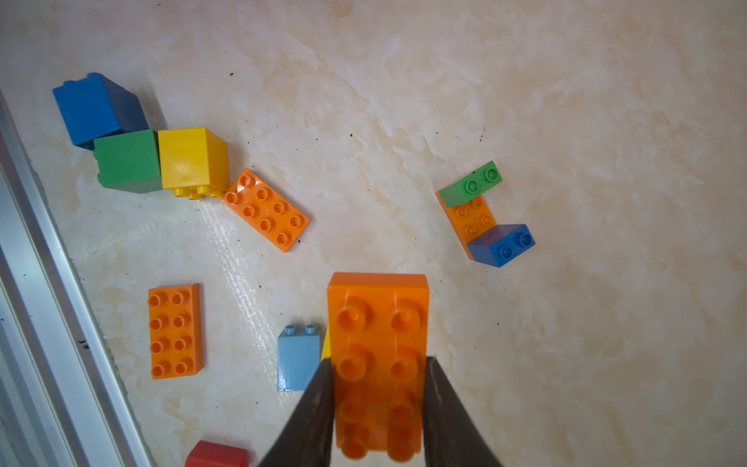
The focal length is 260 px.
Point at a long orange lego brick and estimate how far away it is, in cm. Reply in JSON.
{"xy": [377, 323], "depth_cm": 8.1}
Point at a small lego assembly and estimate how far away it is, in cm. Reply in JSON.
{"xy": [473, 214], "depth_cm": 22.2}
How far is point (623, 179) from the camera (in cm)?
24.8
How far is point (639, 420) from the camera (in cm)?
24.2
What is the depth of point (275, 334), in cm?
21.4
